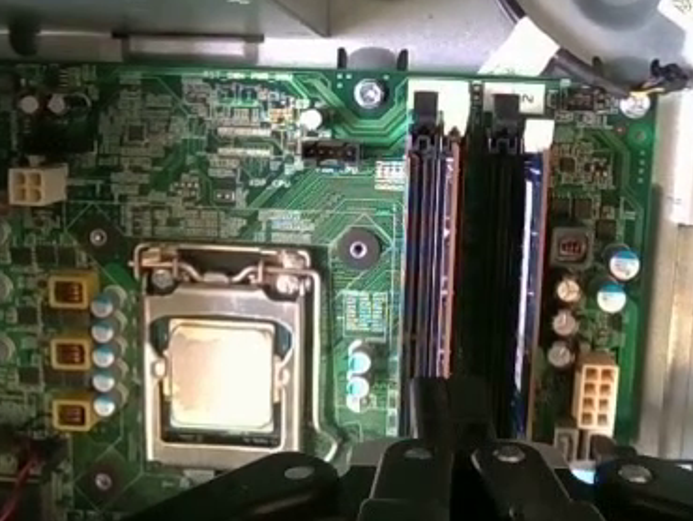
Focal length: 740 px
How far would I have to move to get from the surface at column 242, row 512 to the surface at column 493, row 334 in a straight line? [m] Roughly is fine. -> about 0.11m
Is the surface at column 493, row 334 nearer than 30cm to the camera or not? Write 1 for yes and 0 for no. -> 1
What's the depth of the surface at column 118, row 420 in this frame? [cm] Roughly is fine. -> about 23cm
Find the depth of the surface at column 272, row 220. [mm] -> about 211mm
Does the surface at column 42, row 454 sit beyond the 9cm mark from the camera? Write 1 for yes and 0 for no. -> 1
